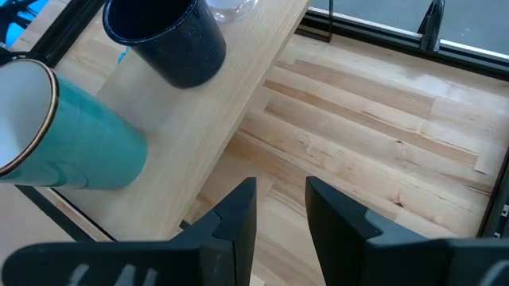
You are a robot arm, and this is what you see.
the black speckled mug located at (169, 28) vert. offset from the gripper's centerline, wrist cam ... 7.1 cm up
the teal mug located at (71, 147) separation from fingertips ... 19.0 cm
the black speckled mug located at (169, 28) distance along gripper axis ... 14.1 cm
